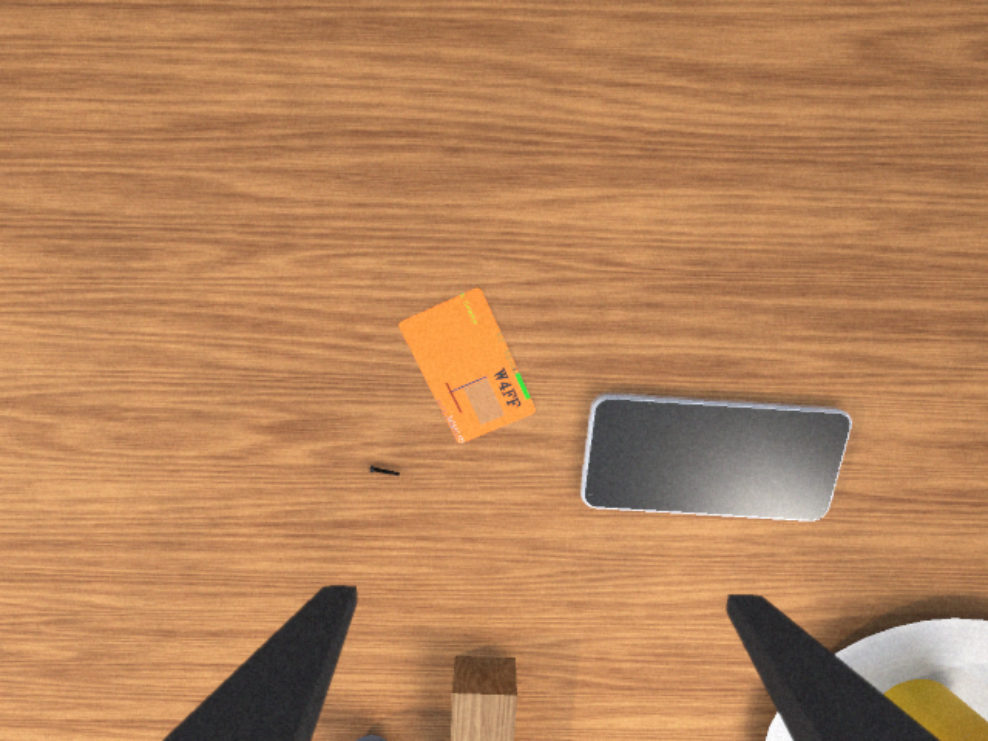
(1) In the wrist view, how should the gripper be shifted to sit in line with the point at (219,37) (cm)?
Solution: Move 15.4 centimetres left and 15.8 centimetres up to align with the point at (219,37).
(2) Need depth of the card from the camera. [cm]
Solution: The camera is 34.6 centimetres from the card.
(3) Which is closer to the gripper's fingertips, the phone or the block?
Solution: Looks like the phone.
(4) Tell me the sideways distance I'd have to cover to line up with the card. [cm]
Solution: That's 2.7 centimetres left.
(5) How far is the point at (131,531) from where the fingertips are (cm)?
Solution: That's about 37.3 centimetres.
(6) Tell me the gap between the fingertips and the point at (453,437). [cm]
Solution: approx 24.9 centimetres
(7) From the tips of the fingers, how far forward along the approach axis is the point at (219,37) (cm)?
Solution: 23.4 centimetres or so.
